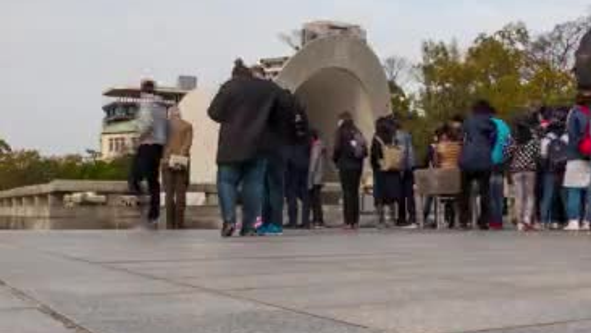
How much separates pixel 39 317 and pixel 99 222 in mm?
12606

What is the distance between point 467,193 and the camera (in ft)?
42.2

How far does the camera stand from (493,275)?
4655 mm

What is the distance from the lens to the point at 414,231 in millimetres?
11817

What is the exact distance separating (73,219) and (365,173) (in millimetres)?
10840

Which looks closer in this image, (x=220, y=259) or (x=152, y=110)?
(x=220, y=259)

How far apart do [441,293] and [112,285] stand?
1.62 meters

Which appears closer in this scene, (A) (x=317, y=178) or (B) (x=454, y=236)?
(B) (x=454, y=236)

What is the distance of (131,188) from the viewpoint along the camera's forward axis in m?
13.2

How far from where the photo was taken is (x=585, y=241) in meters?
8.19

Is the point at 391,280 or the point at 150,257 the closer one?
the point at 391,280

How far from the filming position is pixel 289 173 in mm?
14167

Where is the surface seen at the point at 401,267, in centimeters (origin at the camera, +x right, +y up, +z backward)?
(63, -61, -527)

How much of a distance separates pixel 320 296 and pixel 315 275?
1.05 meters

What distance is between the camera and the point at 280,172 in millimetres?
11364

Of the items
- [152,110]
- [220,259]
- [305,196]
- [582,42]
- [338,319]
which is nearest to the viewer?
[338,319]

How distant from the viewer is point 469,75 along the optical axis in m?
38.7

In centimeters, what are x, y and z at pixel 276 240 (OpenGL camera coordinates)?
(-19, -76, -916)

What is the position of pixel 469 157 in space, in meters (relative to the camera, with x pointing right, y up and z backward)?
(2.38, 0.12, -12.02)

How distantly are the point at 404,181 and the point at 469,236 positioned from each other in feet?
15.0

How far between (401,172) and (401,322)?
11333mm

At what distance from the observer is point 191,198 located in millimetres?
20134

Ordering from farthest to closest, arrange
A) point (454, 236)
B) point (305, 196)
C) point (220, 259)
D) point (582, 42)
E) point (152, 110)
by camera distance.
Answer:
point (305, 196), point (152, 110), point (454, 236), point (582, 42), point (220, 259)
